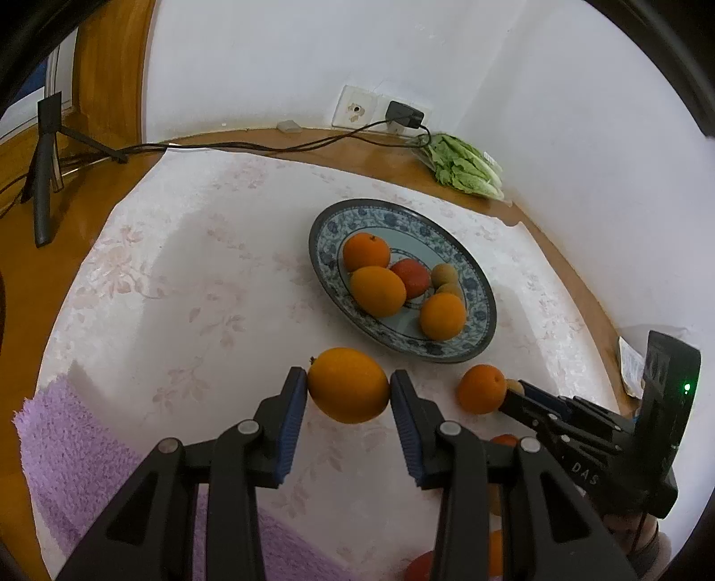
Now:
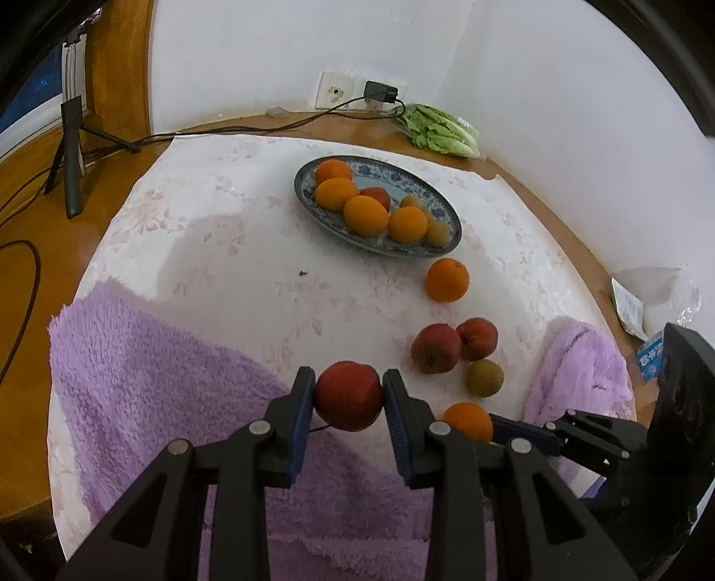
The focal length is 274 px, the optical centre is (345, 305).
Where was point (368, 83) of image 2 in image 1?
[391, 103]
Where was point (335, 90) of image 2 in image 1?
[356, 108]
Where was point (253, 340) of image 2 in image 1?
hidden
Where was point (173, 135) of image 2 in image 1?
[166, 146]
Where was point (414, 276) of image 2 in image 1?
[444, 379]
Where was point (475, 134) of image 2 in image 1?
[499, 172]
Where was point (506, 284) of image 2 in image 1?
[531, 370]
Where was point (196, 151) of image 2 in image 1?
[190, 171]
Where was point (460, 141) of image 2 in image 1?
[485, 181]
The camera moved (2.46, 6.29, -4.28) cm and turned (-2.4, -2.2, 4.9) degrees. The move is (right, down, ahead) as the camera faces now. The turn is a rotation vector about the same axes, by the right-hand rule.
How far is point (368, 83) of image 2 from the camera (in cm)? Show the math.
Same point in image 1: (391, 103)
Lens distortion: too large to triangulate
Estimated depth ~ 46.3 cm
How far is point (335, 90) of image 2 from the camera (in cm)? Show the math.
Same point in image 1: (356, 108)
Lens distortion: too large to triangulate
Estimated depth ~ 44.8 cm
